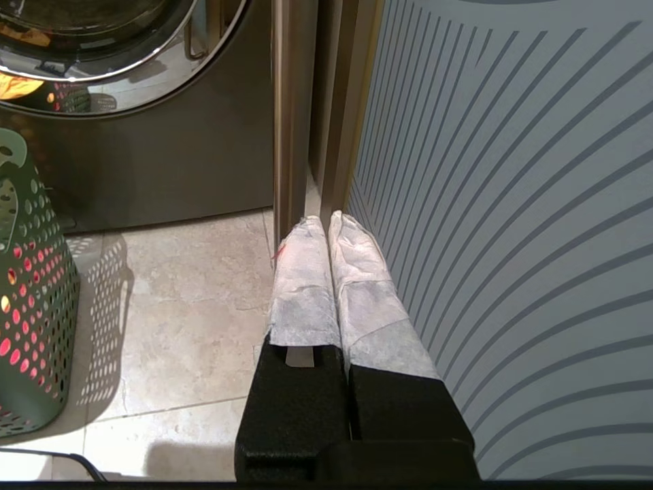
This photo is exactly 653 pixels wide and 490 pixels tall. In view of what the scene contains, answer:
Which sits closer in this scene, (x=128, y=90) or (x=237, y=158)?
(x=128, y=90)

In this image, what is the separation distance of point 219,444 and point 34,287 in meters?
0.35

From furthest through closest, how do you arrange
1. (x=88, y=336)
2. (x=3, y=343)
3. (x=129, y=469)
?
(x=88, y=336) → (x=129, y=469) → (x=3, y=343)

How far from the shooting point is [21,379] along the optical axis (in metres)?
0.53

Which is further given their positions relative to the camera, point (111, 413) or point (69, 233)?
point (69, 233)

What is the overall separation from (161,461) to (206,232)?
0.45 meters

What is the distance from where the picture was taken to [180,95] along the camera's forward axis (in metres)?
0.68

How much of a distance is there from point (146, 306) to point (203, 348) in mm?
141

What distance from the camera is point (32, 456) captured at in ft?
1.99

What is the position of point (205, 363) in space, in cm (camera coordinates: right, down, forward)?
(-21.0, 20.3, 73.8)

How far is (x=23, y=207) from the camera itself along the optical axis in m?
0.56

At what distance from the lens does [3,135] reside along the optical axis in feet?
2.00

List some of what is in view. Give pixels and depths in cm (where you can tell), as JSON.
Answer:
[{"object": "striped panel", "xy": [532, 237]}, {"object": "basket", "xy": [37, 272], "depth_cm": 58.3}]

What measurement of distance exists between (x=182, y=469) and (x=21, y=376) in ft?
0.86

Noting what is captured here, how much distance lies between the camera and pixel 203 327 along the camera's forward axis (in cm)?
78.0

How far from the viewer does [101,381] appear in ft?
2.29

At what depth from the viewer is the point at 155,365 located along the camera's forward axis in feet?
2.38

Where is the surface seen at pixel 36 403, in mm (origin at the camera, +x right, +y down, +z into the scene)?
(-406, 222, 576)
